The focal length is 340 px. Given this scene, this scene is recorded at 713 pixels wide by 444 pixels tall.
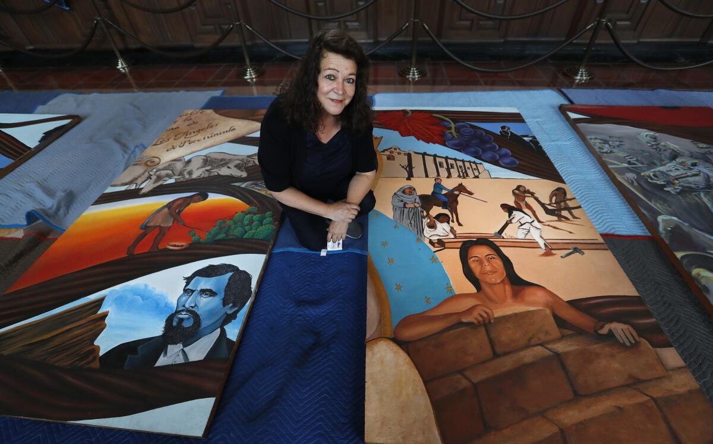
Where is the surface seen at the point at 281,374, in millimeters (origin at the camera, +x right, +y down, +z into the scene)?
(-349, 708, 1559)

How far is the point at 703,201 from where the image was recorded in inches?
84.1

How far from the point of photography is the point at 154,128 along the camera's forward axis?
3307 millimetres

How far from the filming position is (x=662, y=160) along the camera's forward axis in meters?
2.47

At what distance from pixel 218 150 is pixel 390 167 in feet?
4.76

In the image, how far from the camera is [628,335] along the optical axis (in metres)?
1.56

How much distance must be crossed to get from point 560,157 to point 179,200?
9.59 ft

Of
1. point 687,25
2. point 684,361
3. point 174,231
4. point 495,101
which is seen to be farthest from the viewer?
point 687,25

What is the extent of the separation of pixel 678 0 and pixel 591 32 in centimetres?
89

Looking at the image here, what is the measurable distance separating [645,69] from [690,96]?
90 cm

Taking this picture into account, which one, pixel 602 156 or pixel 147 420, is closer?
pixel 147 420

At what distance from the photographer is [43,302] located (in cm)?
184

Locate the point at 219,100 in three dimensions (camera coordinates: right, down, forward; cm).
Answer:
(-149, -132, 366)

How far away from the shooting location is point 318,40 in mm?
1358

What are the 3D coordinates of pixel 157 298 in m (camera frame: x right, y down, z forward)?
(-1.08, 0.42, 1.82)

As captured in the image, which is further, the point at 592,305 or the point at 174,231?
the point at 174,231

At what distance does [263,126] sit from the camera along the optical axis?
5.12 ft

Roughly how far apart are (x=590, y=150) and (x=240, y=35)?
4.03 m

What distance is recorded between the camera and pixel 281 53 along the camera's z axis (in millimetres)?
4777

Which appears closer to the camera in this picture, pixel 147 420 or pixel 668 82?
pixel 147 420

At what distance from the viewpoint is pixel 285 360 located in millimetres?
1604

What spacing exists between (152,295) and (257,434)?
37.7 inches

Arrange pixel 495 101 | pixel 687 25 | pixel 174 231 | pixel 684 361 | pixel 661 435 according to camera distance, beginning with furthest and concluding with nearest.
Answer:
pixel 687 25
pixel 495 101
pixel 174 231
pixel 684 361
pixel 661 435
